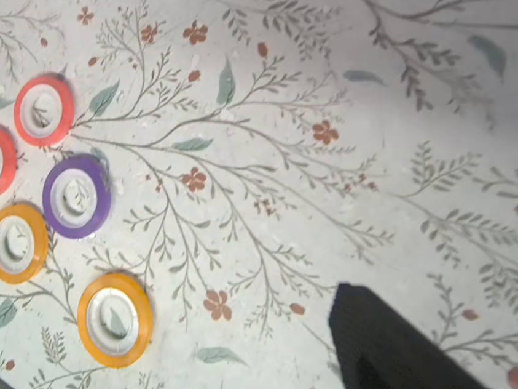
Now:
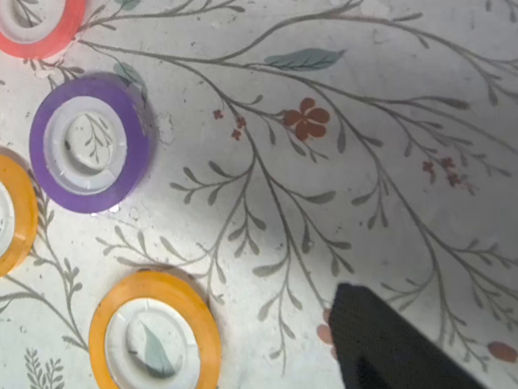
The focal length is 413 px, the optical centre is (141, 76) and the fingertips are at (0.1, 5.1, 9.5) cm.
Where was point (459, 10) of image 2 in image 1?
[268, 116]
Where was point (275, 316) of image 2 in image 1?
[181, 296]
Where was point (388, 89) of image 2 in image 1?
[235, 161]
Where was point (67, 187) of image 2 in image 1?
[64, 224]
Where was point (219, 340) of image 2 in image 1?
[151, 312]
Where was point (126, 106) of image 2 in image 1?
[96, 174]
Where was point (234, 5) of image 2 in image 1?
[155, 114]
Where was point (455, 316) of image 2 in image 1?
[273, 290]
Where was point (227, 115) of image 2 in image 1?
[153, 178]
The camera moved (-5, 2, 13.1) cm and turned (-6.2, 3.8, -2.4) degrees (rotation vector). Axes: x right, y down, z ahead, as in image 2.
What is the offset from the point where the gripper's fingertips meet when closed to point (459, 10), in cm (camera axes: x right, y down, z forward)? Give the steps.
In image 1: (268, 116)
Lens distortion: small
Without the rotation = (268, 116) rotated by (6.2, -3.8, 2.4) degrees = (237, 75)
Disparity in x = 237 - 459 = -222 px
Pixels from centre = 237 - 141 = 96 px
Depth = (focal length * move right - pixels from centre * move ahead) / disparity = (413 * (-5) - 96 * 13.1) / (-222) = (-2065 - 1257.6) / (-222) = -3322.6 / (-222) = 15.0 cm
Right of the camera = (x - centre x) * depth / focal length = (459 - 141) * 15.0 / 413 = 11.5 cm
Down from the camera = (y - centre y) * depth / focal length = (10 - 76) * 15.0 / 413 = -2.4 cm
From the fingertips = (right, down, depth) - fingertips = (11.5, -2.4, 15.0) - (0.1, 5.1, 9.5) = (11.4, -7.5, 5.5) cm
Between the fingers? no
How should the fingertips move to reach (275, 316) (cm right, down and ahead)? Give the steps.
In image 1: (181, 296)
Lens distortion: small
Without the rotation = (181, 296) rotated by (6.2, -3.8, 2.4) degrees = (144, 242)
Disparity in x = 144 - 275 = -131 px
Pixels from centre = 144 - 141 = 3 px
Depth = (focal length * move right - pixels from centre * move ahead) / disparity = (413 * (-5) - 3 * 13.1) / (-131) = (-2065 - 39.3) / (-131) = -2104.3 / (-131) = 16.1 cm
Right of the camera ≈ 5.2 cm
Down from the camera ≈ 8.8 cm
From the fingertips = (right, down, depth) - fingertips = (5.2, 8.8, 16.1) - (0.1, 5.1, 9.5) = (5.1, 3.7, 6.6) cm
Between the fingers? no
